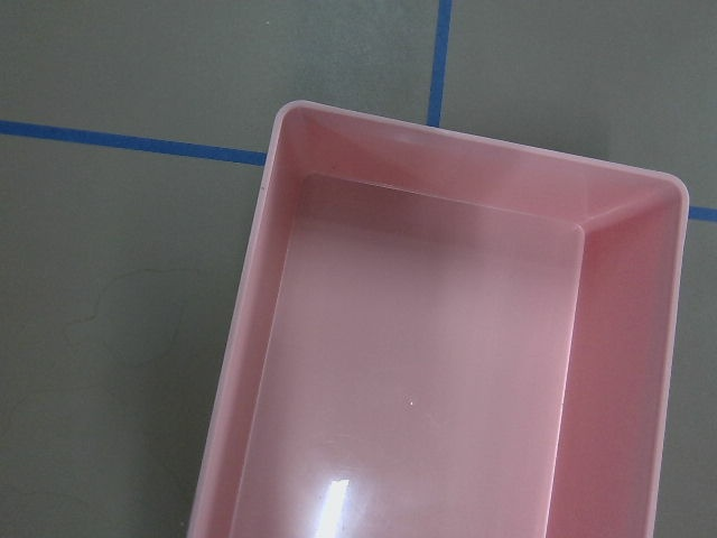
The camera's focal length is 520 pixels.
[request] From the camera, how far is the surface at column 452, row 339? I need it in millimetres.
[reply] Approx. 386 millimetres
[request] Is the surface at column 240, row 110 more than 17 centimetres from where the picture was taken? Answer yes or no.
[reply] Yes
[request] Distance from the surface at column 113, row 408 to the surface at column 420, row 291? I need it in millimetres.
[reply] Approx. 236 millimetres
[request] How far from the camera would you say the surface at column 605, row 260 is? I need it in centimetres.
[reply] Approx. 37.1 centimetres
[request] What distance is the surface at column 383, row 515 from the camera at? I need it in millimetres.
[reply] Approx. 369 millimetres
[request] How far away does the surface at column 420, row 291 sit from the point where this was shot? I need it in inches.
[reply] Approx. 15.3 inches
